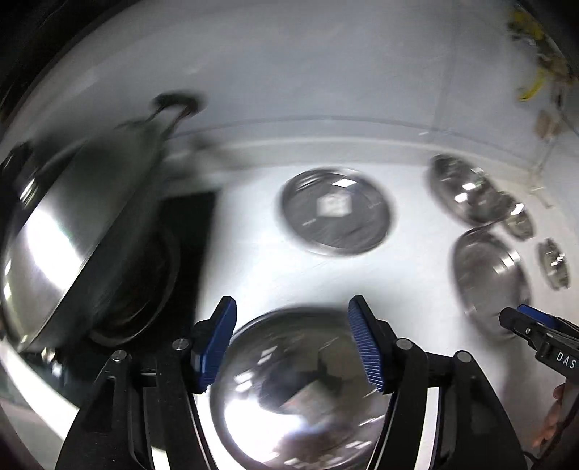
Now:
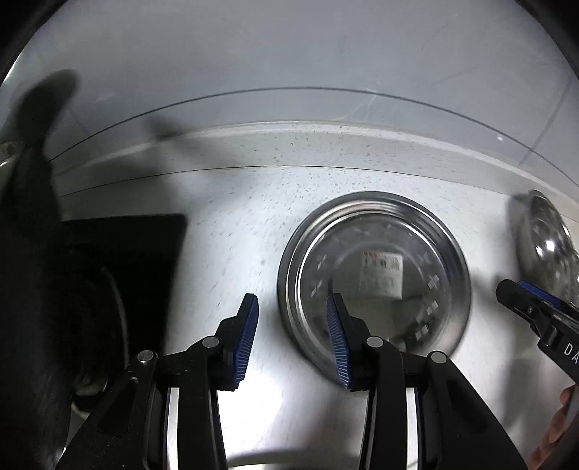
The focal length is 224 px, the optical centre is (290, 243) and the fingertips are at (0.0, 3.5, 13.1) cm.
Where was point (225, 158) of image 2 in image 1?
[239, 161]
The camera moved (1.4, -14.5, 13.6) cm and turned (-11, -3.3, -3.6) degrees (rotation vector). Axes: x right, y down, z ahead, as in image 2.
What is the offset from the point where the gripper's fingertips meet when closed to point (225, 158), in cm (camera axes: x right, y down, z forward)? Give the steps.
Same point in image 1: (239, 161)
Lens distortion: too large to triangulate
Depth ≈ 25.3 cm
Right of the camera ≈ -8.0 cm
Down from the camera ≈ -10.5 cm
From the fingertips = (right, down, depth) - fingertips = (-8.0, -10.5, 25.3) - (0.0, 3.5, 13.1) = (-8.0, -14.0, 12.2) cm
Between the fingers? no
